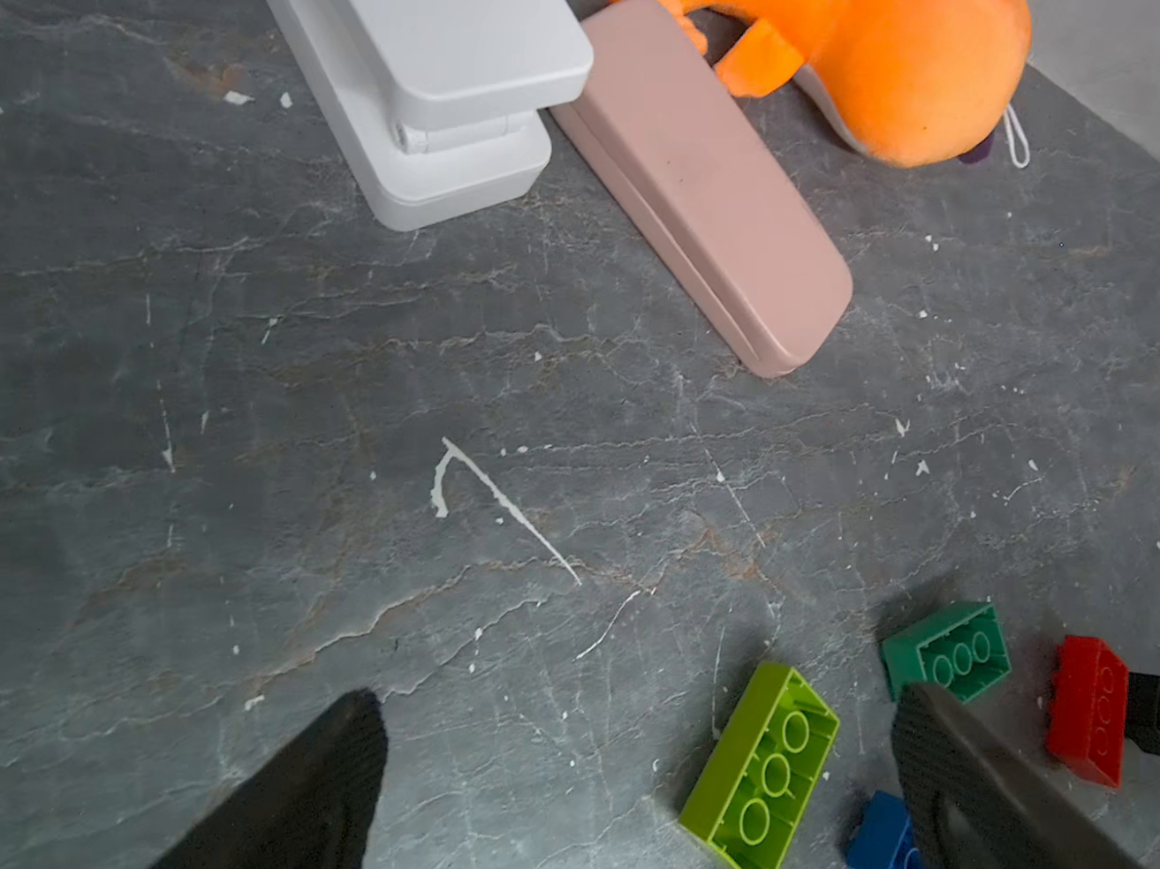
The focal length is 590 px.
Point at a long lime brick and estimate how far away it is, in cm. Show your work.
Position in the image: (764, 767)
Endpoints: (713, 749), (809, 800)
Size in the image = √((809 − 713)² + (800 − 749)²) = 109 px
True size ≈ 4.0 cm
Depth = focal length × true size ÷ size in the image = 590 × 4.0 ÷ 109 = 21.7 cm
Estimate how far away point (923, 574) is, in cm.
30.6
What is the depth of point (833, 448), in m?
0.293
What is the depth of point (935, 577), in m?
0.311
